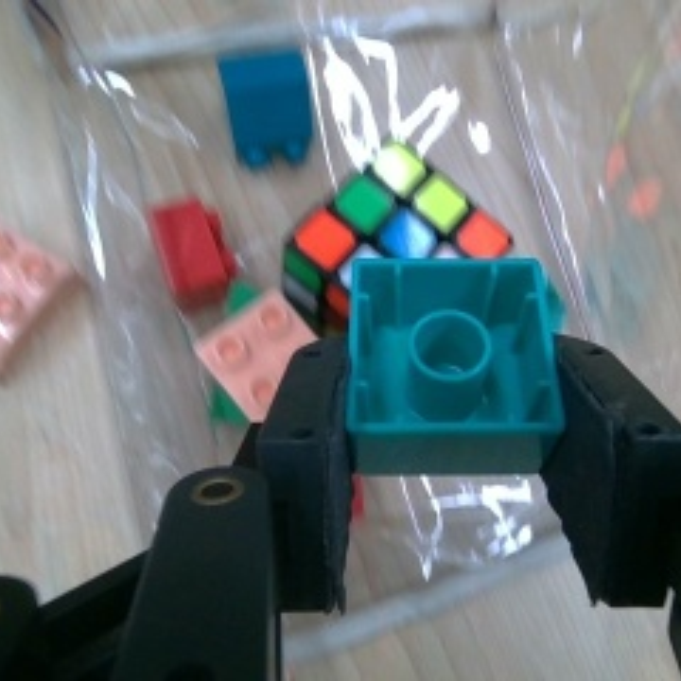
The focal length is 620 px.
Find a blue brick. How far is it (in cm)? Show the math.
Position in the image: (268, 95)
Edges: (259, 51), (281, 159)
Apparent size = sqrt((281 - 259)^2 + (159 - 51)^2) = 110 px
Physical size ≈ 4.1 cm
Distance = focal length * physical size / apparent size = 620 * 4.1 / 110 = 23.1 cm
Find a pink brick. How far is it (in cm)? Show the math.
Position in the image: (248, 353)
Edges: (223, 385), (302, 321)
Apparent size = sqrt((302 - 223)^2 + (385 - 321)^2) = 102 px
Physical size ≈ 3.1 cm
Distance = focal length * physical size / apparent size = 620 * 3.1 / 102 = 18.8 cm
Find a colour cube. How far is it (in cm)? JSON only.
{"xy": [398, 214], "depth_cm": 20.1}
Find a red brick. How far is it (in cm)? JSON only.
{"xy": [191, 253], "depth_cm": 20.9}
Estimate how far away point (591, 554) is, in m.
0.08
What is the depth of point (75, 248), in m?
0.23
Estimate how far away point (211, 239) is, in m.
0.21
